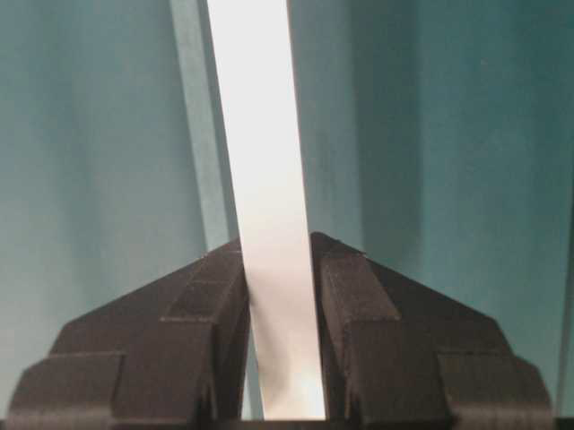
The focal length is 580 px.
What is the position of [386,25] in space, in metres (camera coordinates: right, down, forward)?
(0.047, -0.091, 0.268)

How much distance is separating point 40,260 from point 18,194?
0.035 m

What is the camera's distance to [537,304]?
32.2 centimetres

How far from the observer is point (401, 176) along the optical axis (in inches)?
11.60

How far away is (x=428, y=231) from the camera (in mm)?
304

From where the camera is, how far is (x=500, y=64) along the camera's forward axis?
0.274 m

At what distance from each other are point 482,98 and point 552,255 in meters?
0.096

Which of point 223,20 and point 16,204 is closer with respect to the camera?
point 223,20

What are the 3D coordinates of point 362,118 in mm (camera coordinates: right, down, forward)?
(39, -51, 284)

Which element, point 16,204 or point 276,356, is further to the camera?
point 16,204

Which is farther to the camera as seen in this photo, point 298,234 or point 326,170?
point 326,170

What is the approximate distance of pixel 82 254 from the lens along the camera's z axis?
291 mm

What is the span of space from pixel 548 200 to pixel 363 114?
107 mm

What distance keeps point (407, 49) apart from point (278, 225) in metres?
0.183

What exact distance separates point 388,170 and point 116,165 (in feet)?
0.440

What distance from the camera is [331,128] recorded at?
286 mm

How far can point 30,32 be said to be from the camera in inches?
10.09

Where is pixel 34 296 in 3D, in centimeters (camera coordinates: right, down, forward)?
(-12.7, 3.7, 29.7)

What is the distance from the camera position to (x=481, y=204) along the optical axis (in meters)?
0.300

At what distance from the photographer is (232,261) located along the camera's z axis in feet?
0.402

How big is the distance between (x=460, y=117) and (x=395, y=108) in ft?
0.105
